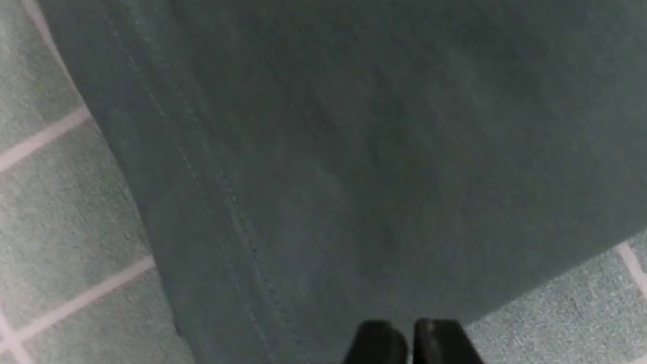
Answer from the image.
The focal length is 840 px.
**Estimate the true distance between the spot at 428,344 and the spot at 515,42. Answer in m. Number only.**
0.107

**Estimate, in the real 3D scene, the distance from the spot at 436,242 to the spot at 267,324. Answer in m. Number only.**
0.046

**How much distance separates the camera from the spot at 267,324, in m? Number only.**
0.205

